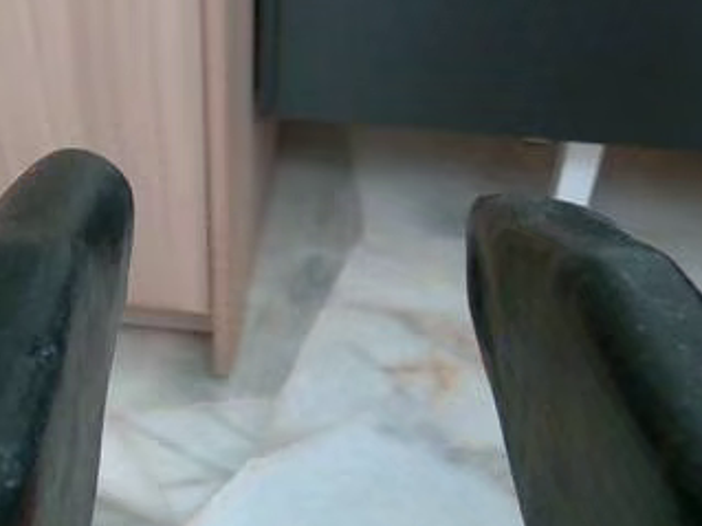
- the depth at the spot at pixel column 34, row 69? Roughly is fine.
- 70 centimeters.
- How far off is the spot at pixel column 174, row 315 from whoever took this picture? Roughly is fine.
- 90 centimeters.
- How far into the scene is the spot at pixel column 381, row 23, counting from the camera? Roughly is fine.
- 85 centimeters.
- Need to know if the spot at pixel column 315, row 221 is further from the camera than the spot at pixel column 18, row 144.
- Yes.
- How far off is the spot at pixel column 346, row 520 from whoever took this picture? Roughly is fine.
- 84 centimeters.
